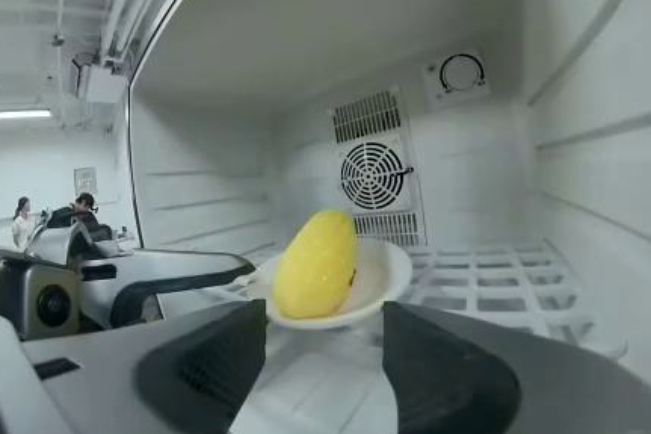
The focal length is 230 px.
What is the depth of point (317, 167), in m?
0.327
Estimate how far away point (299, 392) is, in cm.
23.1
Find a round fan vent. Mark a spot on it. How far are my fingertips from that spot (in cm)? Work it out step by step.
Where the fingertips would meet: at (307, 298), depth ≈ 10.7 cm
Round fan vent: at (373, 173), depth ≈ 26.8 cm
Forward = object depth - fingertip depth = 26.8 - 10.7 = 16.1 cm
Right of the fingertips ≈ 6.9 cm
Down from the fingertips ≈ -7.4 cm
Total distance = √(forward² + right² + down²) = √(16.1² + 6.9² + (-7.4)²) = 19.0 cm
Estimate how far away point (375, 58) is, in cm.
24.2
